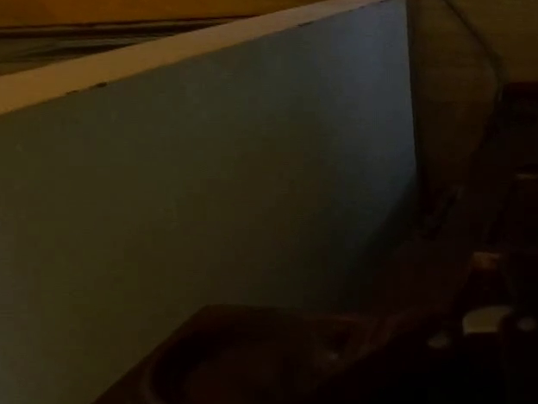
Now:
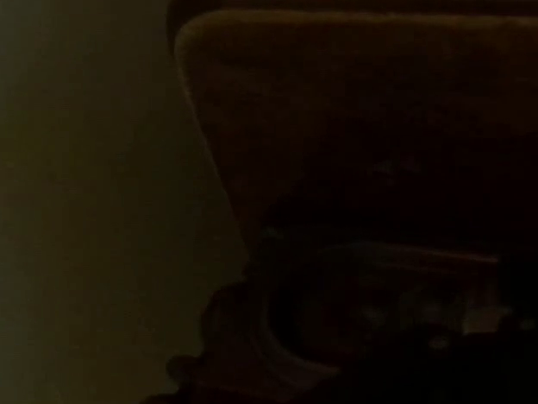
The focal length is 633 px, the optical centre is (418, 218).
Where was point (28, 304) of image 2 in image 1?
out of view
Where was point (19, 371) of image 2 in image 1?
out of view
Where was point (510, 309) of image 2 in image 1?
on the gripper
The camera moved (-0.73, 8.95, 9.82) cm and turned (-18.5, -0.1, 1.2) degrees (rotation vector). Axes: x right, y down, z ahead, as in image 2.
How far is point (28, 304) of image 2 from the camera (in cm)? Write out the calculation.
In image 1: out of view, so can't triangulate
Estimated depth ≈ 36.5 cm
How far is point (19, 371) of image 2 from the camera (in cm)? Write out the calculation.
In image 1: out of view, so can't triangulate
Estimated depth ≈ 37.1 cm
